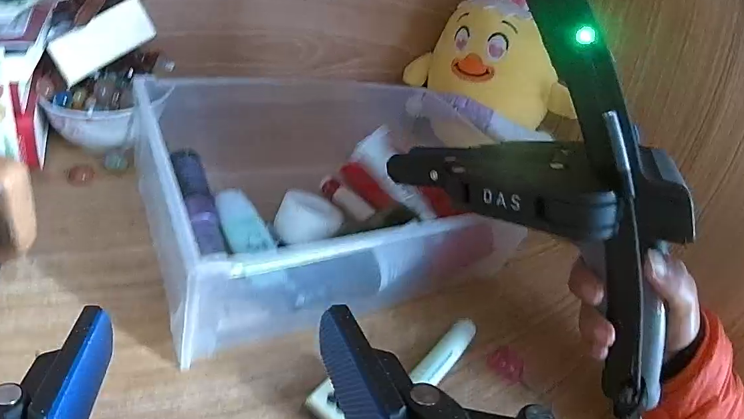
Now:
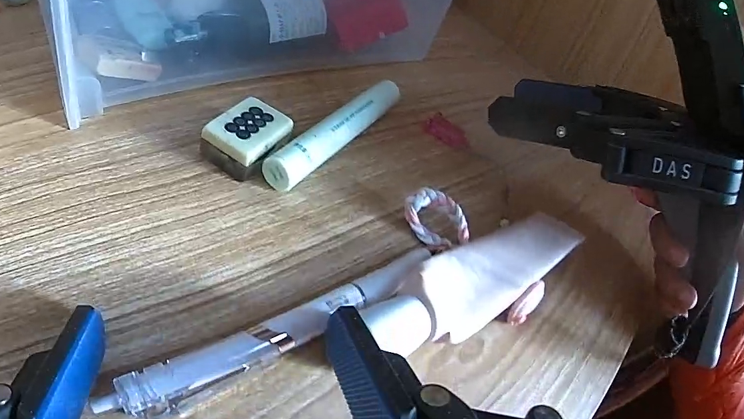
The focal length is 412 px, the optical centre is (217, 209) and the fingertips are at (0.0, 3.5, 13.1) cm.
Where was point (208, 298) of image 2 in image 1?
out of view
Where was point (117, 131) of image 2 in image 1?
[226, 375]
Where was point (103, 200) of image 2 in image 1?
out of view
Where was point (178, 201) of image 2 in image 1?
out of view
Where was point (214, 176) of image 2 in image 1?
out of view
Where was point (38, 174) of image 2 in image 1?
[152, 416]
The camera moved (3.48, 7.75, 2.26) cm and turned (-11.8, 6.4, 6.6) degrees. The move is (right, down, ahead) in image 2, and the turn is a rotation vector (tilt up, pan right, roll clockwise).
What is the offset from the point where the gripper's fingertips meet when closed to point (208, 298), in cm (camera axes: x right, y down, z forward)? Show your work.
Same point in image 1: out of view, so can't triangulate
Depth by eye ≈ 13.6 cm
Right of the camera = (x - centre x) * depth / focal length = (208 - 217) * 13.6 / 412 = -0.3 cm
Down from the camera = (y - centre y) * depth / focal length = (298 - 209) * 13.6 / 412 = 2.9 cm
From the fingertips = (right, down, depth) - fingertips = (-0.3, 2.9, 13.6) - (0.0, 3.5, 13.1) = (-0.3, -0.6, 0.5) cm
Between the fingers? maybe
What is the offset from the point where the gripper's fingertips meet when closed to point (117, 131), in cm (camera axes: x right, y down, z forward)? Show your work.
Same point in image 1: (226, 375)
Lens distortion: too large to triangulate
Depth by eye ≈ 18.2 cm
Right of the camera ≈ -4.6 cm
Down from the camera ≈ -3.6 cm
From the fingertips = (right, down, depth) - fingertips = (-4.6, -3.6, 18.2) - (0.0, 3.5, 13.1) = (-4.6, -7.1, 5.1) cm
Between the fingers? no
